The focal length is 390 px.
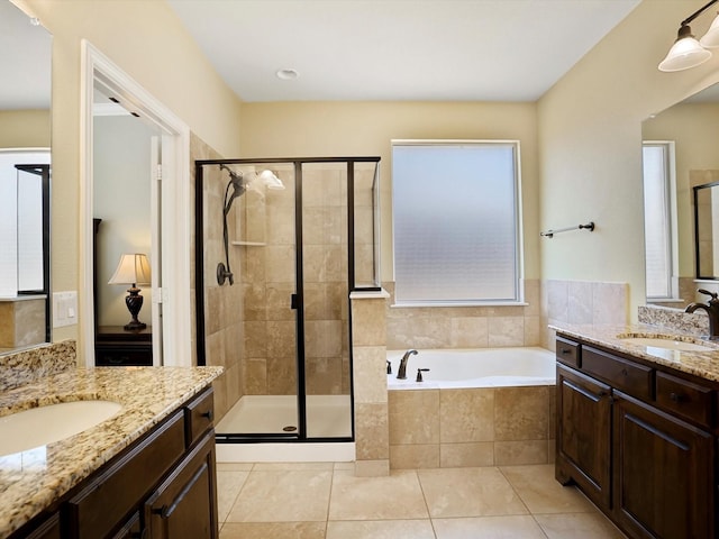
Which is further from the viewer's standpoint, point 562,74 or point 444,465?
point 562,74

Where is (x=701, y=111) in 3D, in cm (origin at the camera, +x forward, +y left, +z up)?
(190, -168, 78)

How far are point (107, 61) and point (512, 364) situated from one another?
133 inches

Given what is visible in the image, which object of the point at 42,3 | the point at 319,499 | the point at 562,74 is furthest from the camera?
the point at 562,74

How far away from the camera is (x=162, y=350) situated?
7.77 feet

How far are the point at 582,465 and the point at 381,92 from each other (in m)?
2.99

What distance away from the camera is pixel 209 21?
2352mm

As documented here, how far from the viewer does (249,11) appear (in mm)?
2266

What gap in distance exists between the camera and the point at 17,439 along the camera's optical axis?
983mm

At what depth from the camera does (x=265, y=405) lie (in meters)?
2.87

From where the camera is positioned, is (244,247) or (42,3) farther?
(244,247)

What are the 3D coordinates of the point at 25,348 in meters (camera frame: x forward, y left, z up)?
(1.22, 1.06, -0.25)

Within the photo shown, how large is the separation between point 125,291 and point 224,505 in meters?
1.95

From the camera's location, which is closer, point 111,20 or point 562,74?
point 111,20

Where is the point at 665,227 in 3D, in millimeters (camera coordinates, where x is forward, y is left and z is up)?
(2098, -1667, 229)

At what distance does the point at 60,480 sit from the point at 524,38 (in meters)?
3.13

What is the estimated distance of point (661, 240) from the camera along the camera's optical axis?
213 centimetres

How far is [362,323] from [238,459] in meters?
1.24

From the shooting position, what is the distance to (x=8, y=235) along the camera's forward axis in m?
1.19

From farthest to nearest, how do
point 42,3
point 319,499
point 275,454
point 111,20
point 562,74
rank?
point 562,74 → point 275,454 → point 319,499 → point 111,20 → point 42,3

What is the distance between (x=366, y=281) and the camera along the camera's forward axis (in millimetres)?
2662

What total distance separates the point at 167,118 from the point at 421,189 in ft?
7.01

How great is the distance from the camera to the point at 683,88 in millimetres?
2010
